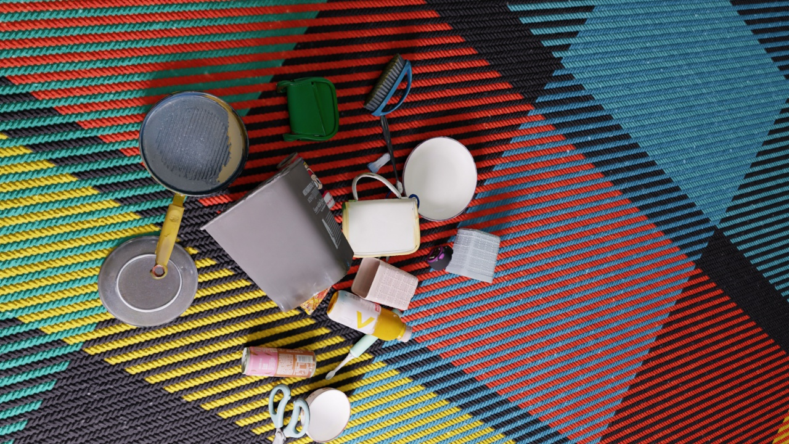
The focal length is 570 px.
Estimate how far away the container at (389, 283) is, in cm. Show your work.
Edge pixels: (356, 273), (413, 296)
Physical span parallel to the image plane ≈ 13.5 cm
Apparent span = √((413 - 356)² + (296 - 273)²) = 61 px
Depth = focal length × physical span / apparent span = 570 × 13.5 / 61 = 126.1 cm
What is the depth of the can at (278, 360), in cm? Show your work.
Edge pixels: (241, 360), (316, 364)
Physical span parallel to the image plane ≈ 15.7 cm
Apparent span = √((316 - 241)² + (364 - 360)²) = 75 px
Depth = focal length × physical span / apparent span = 570 × 15.7 / 75 = 119.3 cm
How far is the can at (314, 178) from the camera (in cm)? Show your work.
Edge pixels: (280, 161), (335, 203)
Physical span parallel to the image plane ≈ 14.1 cm
Apparent span = √((335 - 280)² + (203 - 161)²) = 69 px
Depth = focal length × physical span / apparent span = 570 × 14.1 / 69 = 116.5 cm
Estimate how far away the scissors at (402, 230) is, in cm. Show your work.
Edge pixels: (400, 197), (399, 255)
Physical span parallel to the image plane ≈ 12.9 cm
Apparent span = √((400 - 399)² + (255 - 197)²) = 58 px
Depth = focal length × physical span / apparent span = 570 × 12.9 / 58 = 126.8 cm
